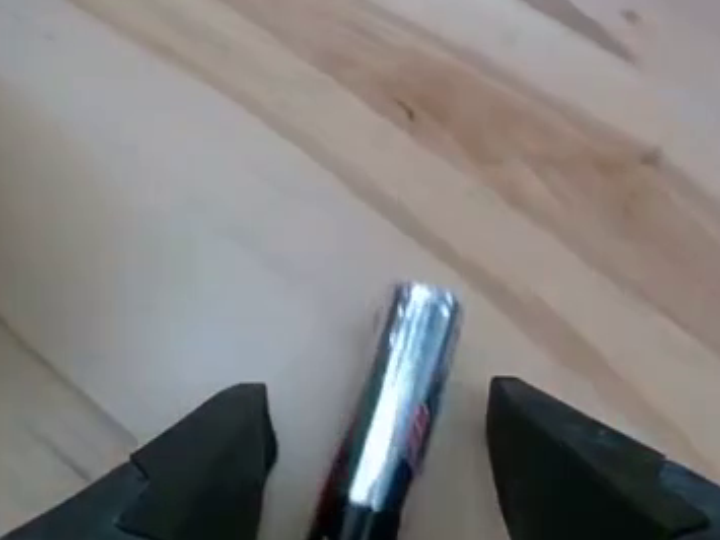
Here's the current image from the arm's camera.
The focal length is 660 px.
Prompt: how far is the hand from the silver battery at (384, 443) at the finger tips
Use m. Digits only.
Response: 0.008

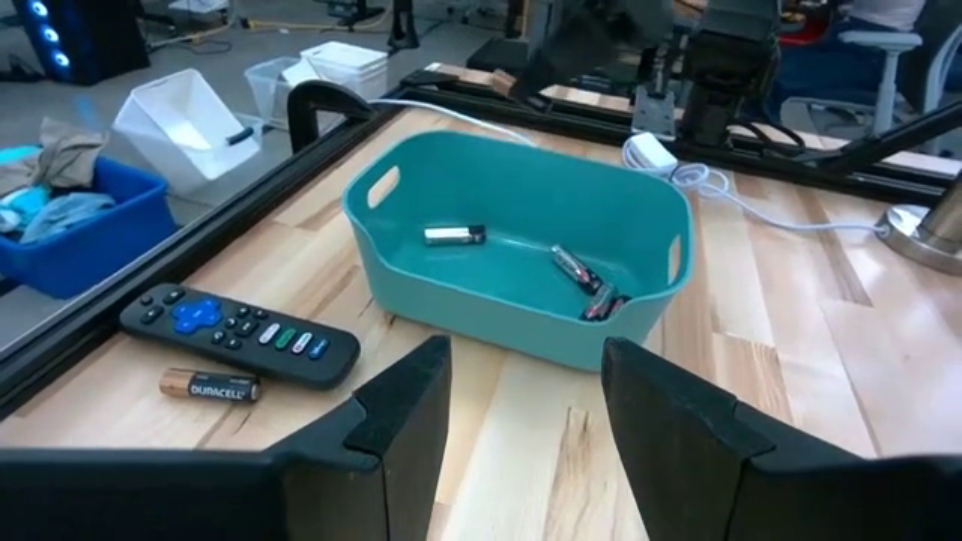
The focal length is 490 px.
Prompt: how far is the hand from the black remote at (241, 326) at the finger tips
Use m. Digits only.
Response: 0.223

